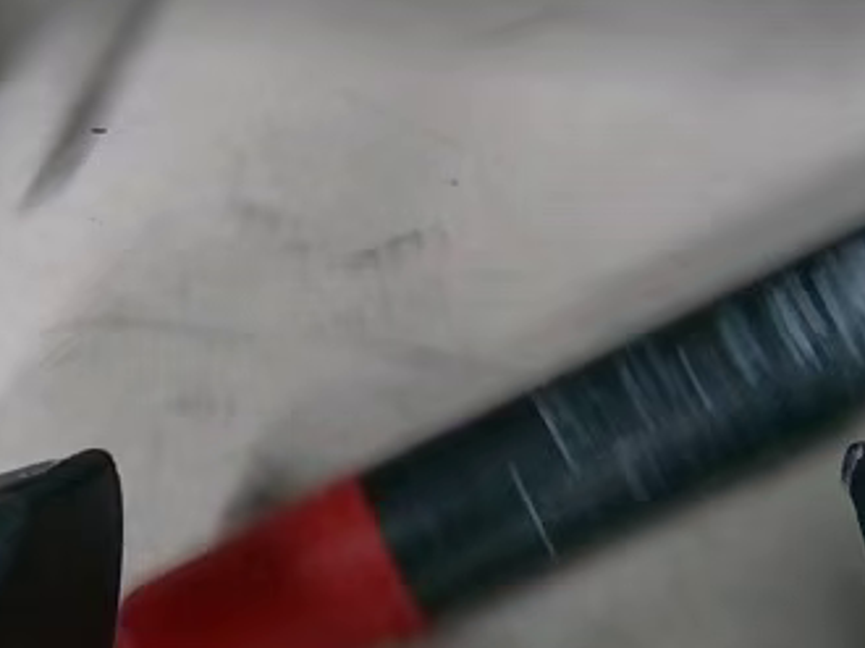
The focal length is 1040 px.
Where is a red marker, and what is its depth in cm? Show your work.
Location: (667, 418)
Edge pixels: (636, 340), (708, 489)
Size in pixels = √((708 - 636)² + (489 - 340)²) = 165 px
Actual size ≈ 1.7 cm
Depth = focal length · actual size / size in pixels = 1040 · 1.7 / 165 = 10.7 cm
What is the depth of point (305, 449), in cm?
12.1
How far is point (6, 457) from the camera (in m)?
0.13
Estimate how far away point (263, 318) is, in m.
0.13
